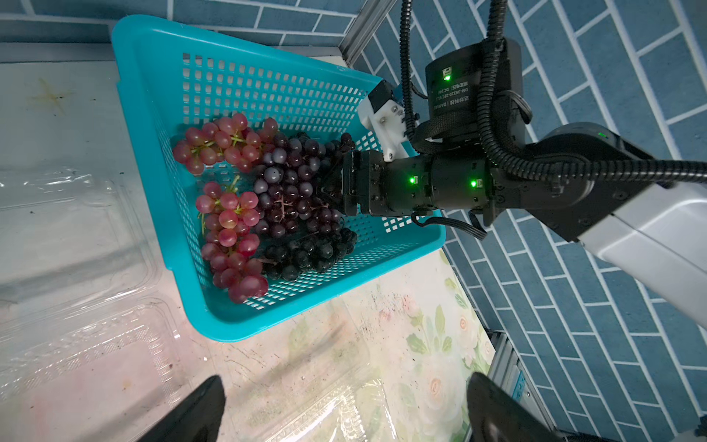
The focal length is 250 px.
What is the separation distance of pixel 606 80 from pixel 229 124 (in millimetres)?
505

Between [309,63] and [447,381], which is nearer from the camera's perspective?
[309,63]

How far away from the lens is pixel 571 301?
48.8 cm

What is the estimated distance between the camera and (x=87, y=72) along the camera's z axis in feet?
0.852

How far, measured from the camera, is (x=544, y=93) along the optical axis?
38.7cm

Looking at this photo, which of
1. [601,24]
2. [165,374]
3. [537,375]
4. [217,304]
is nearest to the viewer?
[217,304]

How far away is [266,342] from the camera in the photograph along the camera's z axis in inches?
11.62

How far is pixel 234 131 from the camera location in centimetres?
29.5

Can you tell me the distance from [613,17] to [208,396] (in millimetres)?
549

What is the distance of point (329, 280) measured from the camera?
25.9 centimetres

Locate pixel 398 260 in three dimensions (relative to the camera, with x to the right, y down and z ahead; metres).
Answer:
(0.065, 0.029, 0.307)

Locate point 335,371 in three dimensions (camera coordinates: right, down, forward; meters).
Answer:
(-0.014, 0.171, 0.336)

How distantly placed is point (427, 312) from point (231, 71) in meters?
0.461

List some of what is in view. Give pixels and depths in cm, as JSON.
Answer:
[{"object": "teal perforated basket", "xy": [254, 318], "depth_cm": 19.6}]

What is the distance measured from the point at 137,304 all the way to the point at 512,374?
0.730 m

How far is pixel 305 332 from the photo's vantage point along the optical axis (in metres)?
0.325

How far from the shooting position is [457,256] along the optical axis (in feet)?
2.017

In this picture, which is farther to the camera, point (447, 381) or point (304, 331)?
point (447, 381)
